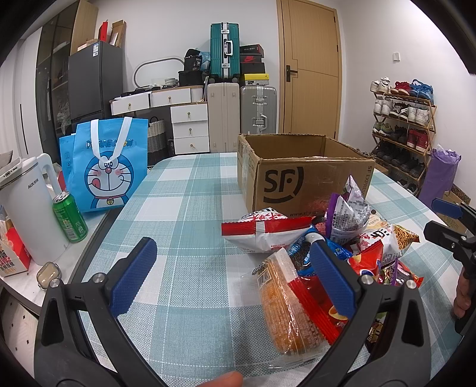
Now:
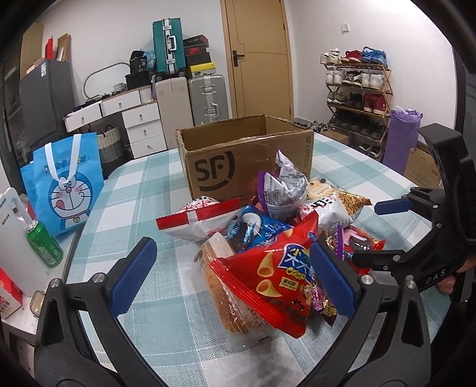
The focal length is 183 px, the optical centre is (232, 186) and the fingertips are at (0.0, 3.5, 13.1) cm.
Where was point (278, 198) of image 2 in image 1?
[345, 223]
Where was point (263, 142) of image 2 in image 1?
[333, 164]
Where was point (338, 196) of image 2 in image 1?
[393, 229]
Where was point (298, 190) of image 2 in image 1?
[364, 218]
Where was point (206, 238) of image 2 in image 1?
[268, 252]
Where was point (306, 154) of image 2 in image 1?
[364, 183]
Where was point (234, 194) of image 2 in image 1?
[295, 211]
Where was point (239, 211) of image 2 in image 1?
[306, 229]
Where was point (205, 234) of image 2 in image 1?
[269, 247]
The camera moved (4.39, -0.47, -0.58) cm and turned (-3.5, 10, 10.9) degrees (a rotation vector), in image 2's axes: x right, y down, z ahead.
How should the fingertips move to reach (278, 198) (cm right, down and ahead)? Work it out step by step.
Match in image 1: (345, 223)
Lens distortion: too large to triangulate
Depth by eye: about 18.6 cm
Right of the camera = (x - centre x) * depth / focal length = (278 - 232) * 18.6 / 183 = 4.7 cm
Down from the camera = (y - centre y) * depth / focal length = (198 - 186) * 18.6 / 183 = 1.2 cm
From the fingertips = (right, down, depth) - fingertips = (4.7, 1.2, 18.6) - (0.0, 3.5, 13.1) = (4.7, -2.3, 5.5) cm
Between the fingers? no
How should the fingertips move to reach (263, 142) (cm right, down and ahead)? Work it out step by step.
Match in image 1: (333, 164)
Lens distortion: too large to triangulate
Depth by eye: about 23.8 cm
Right of the camera: about 4.1 cm
Down from the camera: about -6.0 cm
From the fingertips = (right, down, depth) - fingertips = (4.1, -6.0, 23.8) - (0.0, 3.5, 13.1) = (4.1, -9.5, 10.7) cm
Between the fingers? no
